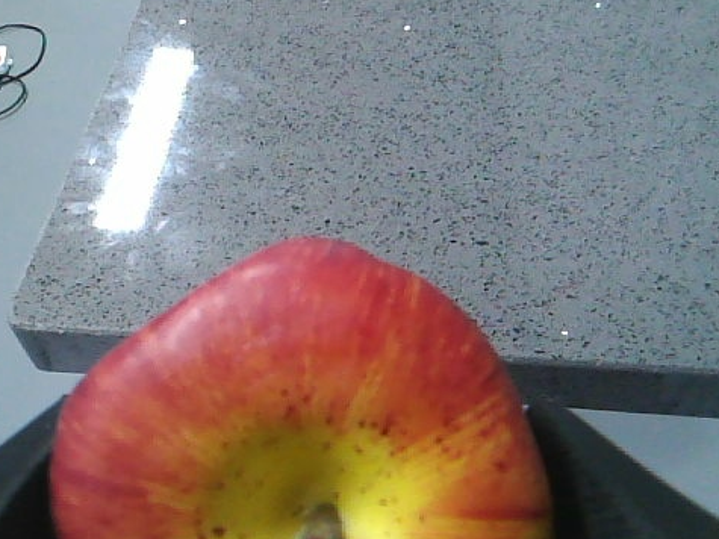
Say the depth of the speckled grey countertop seen at (469, 124). [mm] A rough figure will do.
Depth: 426 mm.
Distance between pixel (353, 467) and the apple seen at (305, 456) please
[mm] A rough figure will do.
About 6 mm.
Which object, pixel (588, 129) or pixel (513, 253), has more distance to the camera?
Pixel (588, 129), by depth.
pixel (298, 344) vs pixel (342, 115), which is further away
Pixel (342, 115) is more distant.
In the actual world, the speckled grey countertop seen at (469, 124) is how far from pixel (298, 344)? [mm] A rough figure will do.
Close to 353 mm.
